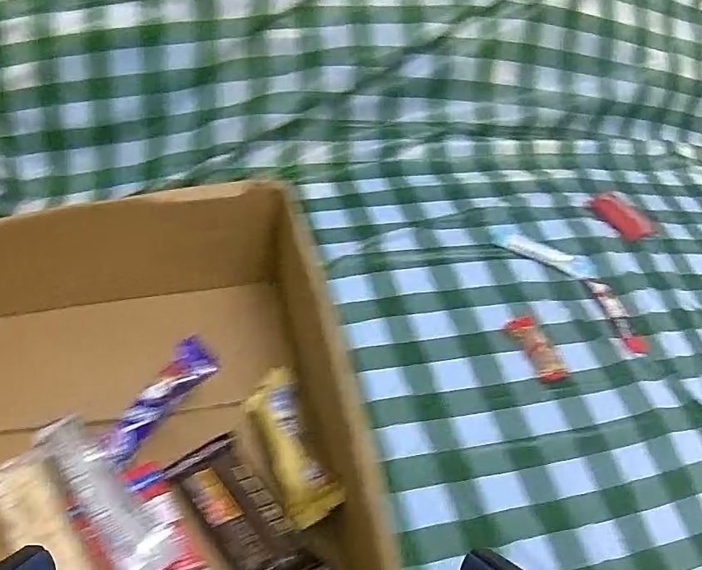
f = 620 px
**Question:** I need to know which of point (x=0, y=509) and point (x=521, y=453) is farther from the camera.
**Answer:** The farther one is point (x=521, y=453).

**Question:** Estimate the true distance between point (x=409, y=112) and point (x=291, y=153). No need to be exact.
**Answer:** About 154 mm, straight-line.

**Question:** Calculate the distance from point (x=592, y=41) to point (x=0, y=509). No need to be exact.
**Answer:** 842 mm or so.

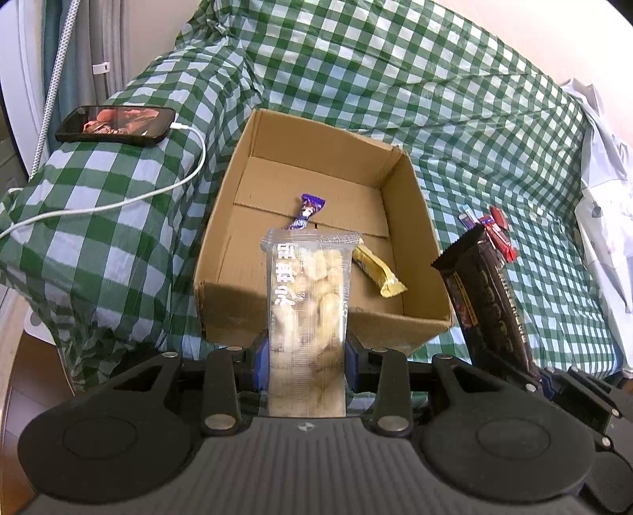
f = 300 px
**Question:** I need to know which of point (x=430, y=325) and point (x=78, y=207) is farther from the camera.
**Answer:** The farther one is point (x=430, y=325).

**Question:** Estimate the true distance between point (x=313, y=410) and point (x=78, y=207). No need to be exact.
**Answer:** About 273 mm, straight-line.

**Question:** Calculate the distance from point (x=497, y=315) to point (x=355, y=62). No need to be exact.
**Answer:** 677 mm or so.

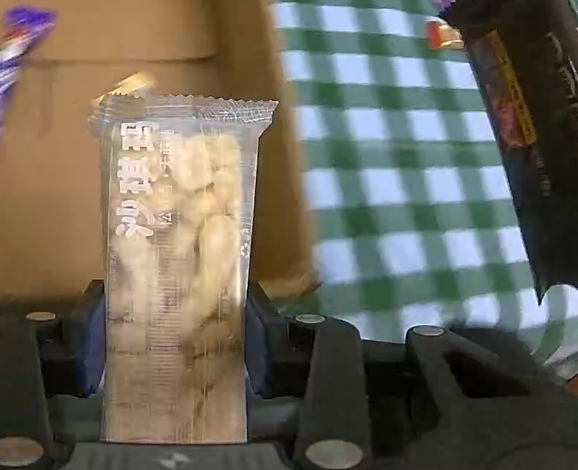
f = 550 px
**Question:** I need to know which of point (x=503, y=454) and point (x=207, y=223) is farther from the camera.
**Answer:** The farther one is point (x=207, y=223).

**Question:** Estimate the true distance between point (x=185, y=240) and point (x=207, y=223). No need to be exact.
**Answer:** About 7 mm, straight-line.

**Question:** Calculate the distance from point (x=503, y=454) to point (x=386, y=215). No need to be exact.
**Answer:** 369 mm or so.

